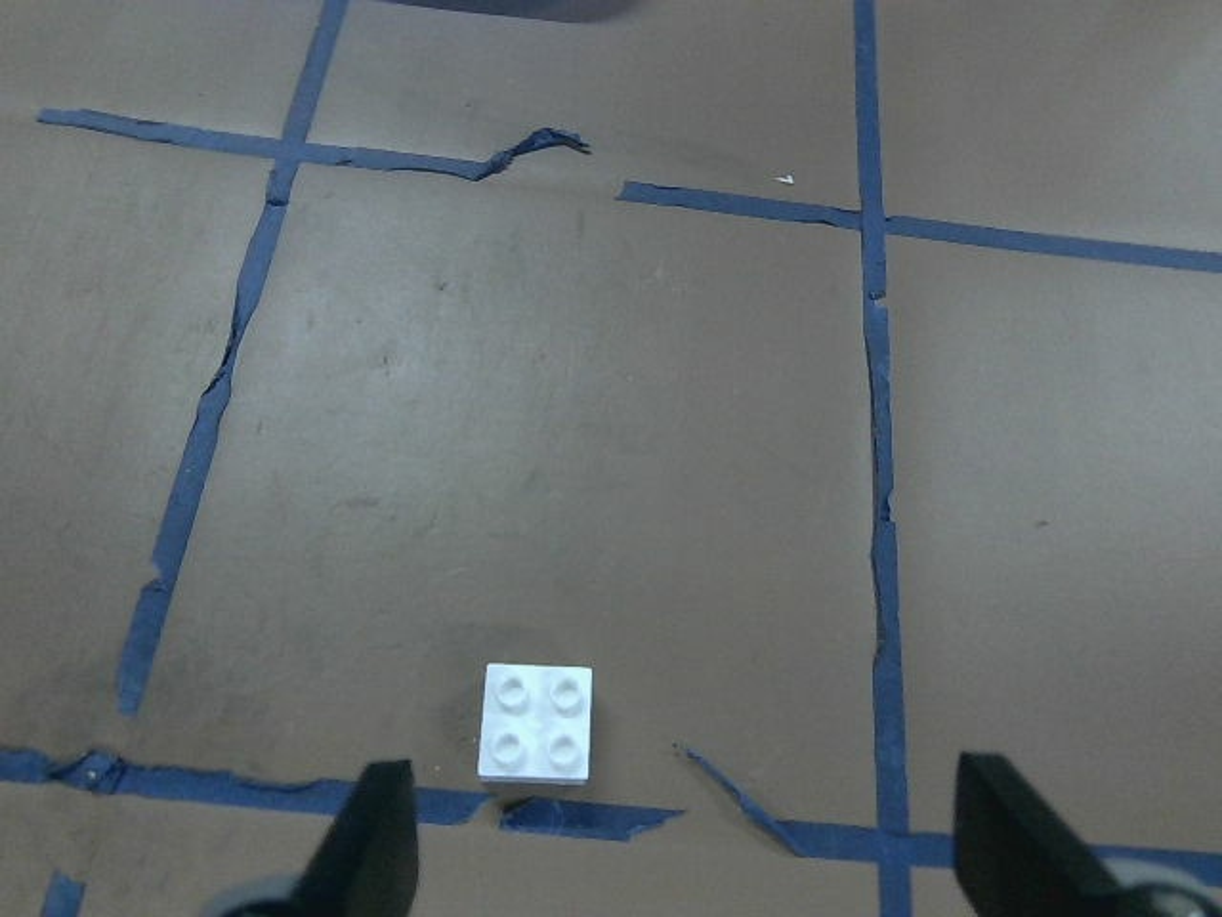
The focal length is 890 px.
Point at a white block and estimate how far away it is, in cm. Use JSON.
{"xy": [537, 705], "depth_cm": 26.1}
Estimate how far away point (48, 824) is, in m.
0.26
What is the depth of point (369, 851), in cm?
11.9
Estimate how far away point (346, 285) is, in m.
0.34
